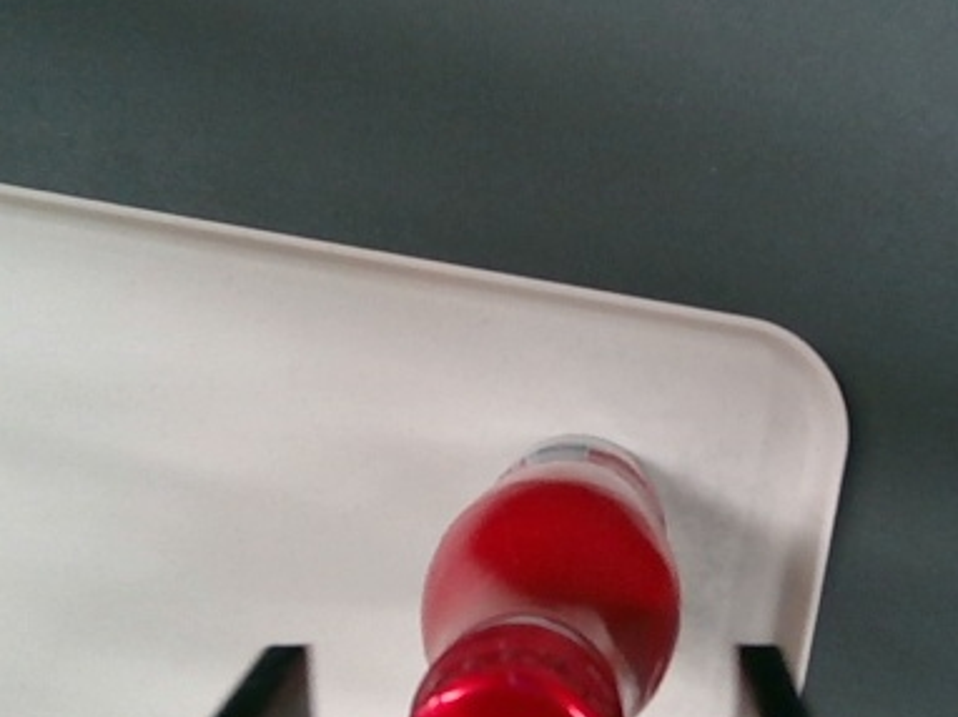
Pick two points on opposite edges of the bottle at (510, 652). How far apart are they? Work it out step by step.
Real span ≈ 4.6 cm
Edges: (424, 638), (661, 677)
Span in the image = √((661 − 424)² + (677 − 638)²) = 240 px
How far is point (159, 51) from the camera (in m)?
0.301
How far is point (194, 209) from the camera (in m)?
0.301
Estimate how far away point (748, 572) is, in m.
0.297
